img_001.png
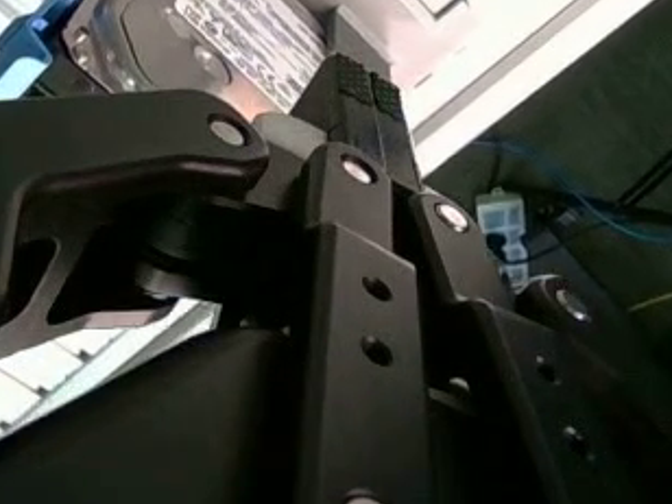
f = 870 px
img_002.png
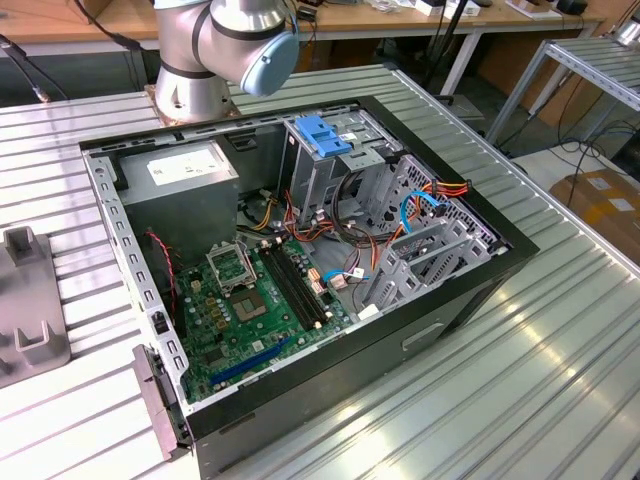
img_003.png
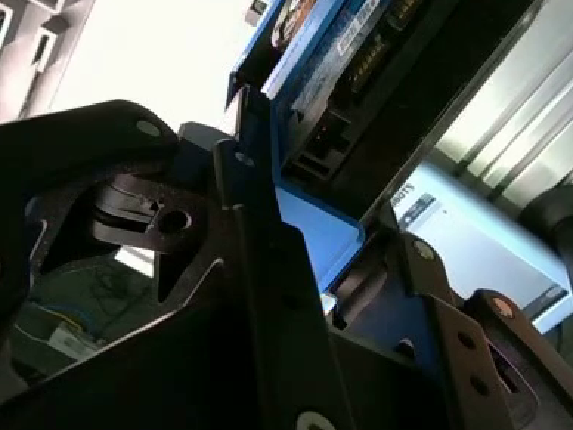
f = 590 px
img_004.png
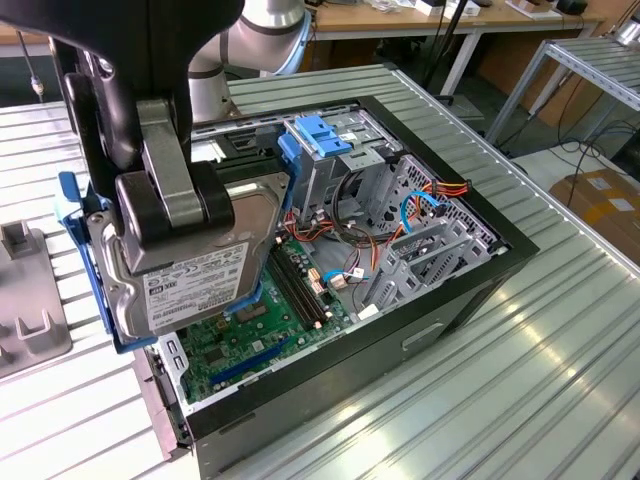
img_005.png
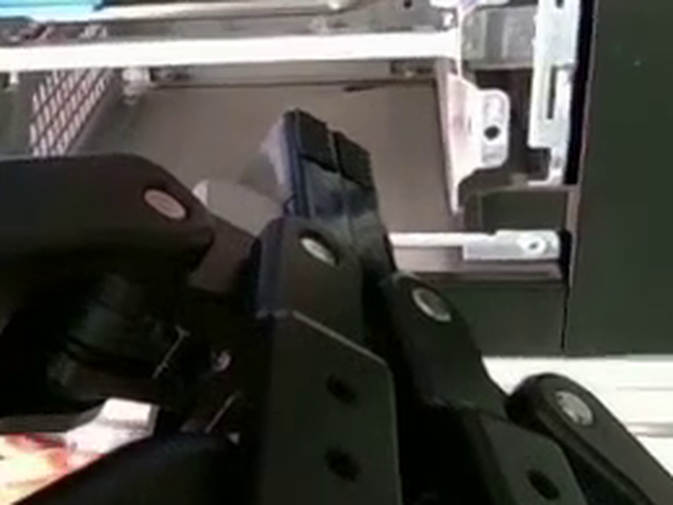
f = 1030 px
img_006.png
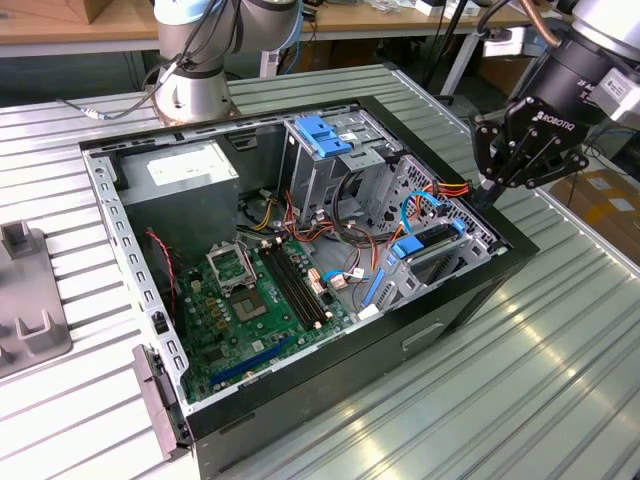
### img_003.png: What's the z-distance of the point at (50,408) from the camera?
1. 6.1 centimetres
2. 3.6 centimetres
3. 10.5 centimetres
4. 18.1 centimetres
1. 6.1 centimetres

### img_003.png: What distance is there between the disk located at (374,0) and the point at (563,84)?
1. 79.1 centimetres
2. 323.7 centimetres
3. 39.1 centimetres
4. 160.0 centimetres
3. 39.1 centimetres

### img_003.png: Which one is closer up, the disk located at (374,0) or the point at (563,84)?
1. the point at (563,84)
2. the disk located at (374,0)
2. the disk located at (374,0)

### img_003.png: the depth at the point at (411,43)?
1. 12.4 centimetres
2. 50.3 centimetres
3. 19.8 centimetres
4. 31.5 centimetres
1. 12.4 centimetres

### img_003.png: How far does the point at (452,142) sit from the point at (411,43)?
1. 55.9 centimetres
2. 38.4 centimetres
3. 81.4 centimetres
2. 38.4 centimetres

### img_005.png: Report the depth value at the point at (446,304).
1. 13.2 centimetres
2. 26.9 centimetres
1. 13.2 centimetres

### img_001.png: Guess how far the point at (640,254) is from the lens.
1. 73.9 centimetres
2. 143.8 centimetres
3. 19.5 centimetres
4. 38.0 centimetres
2. 143.8 centimetres

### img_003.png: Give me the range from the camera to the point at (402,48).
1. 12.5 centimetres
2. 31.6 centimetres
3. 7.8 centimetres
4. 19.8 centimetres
1. 12.5 centimetres

